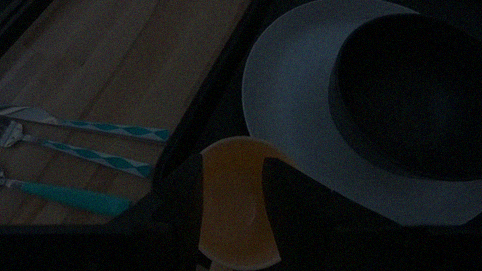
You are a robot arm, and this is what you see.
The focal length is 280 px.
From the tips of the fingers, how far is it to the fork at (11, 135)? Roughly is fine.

About 288 millimetres straight-line.

